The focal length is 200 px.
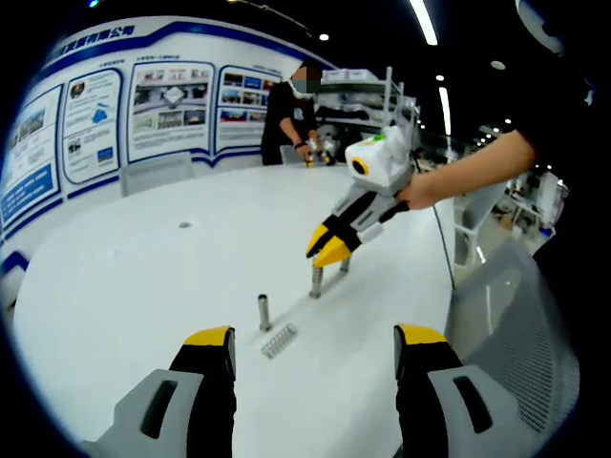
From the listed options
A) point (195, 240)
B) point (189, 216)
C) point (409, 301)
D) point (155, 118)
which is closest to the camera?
point (409, 301)

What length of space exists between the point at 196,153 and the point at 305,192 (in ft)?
5.87

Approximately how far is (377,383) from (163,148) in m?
2.32

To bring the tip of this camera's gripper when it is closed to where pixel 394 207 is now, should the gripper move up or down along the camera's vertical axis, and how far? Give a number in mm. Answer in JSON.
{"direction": "up", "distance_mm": 92}

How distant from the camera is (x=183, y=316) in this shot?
0.23m

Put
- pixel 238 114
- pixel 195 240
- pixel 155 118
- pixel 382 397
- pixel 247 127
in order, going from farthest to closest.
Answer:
pixel 247 127, pixel 238 114, pixel 155 118, pixel 195 240, pixel 382 397

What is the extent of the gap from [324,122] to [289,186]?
1968 mm

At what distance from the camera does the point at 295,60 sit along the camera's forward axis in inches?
86.66

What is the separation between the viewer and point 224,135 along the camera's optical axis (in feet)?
6.71

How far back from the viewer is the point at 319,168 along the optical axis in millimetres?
1396

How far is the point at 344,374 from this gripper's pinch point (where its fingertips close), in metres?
0.13

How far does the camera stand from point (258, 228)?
0.49 metres

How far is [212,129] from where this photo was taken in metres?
1.88

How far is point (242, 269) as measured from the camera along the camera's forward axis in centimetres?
34.4

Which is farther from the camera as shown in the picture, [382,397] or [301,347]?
[301,347]

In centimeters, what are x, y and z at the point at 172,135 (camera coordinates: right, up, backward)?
(-142.3, 100.6, -154.3)

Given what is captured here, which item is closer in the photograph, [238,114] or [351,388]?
[351,388]

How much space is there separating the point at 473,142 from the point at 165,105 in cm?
609.9

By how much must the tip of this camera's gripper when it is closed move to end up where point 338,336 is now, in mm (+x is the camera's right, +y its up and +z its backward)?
(33, -76, -125)

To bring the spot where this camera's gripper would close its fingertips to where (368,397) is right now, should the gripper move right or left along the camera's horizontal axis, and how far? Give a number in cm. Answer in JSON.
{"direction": "right", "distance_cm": 5.9}

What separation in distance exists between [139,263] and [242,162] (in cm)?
239.1

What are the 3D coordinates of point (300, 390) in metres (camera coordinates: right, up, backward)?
(-0.011, -0.168, -0.169)

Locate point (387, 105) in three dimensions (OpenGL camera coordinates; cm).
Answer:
(83.5, 140.6, -178.2)

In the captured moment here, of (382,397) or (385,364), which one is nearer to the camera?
(382,397)

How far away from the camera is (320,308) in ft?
0.93

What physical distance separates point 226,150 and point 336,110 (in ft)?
4.82

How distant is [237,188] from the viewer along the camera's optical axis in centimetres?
79.8
